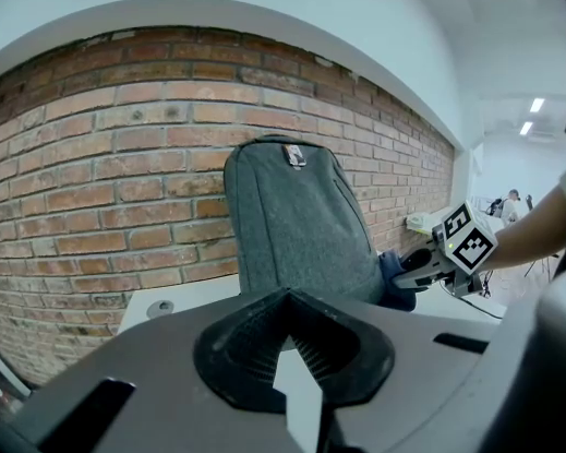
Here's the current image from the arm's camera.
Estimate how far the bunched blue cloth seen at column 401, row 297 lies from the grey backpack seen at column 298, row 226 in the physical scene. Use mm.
About 253 mm.
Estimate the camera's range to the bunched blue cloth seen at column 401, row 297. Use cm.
About 27.1 cm.
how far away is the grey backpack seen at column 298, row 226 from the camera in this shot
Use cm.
About 25.6 cm.
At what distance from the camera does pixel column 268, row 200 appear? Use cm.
About 27.2 cm.
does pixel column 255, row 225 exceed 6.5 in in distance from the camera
Yes.
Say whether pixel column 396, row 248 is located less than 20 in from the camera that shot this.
No.
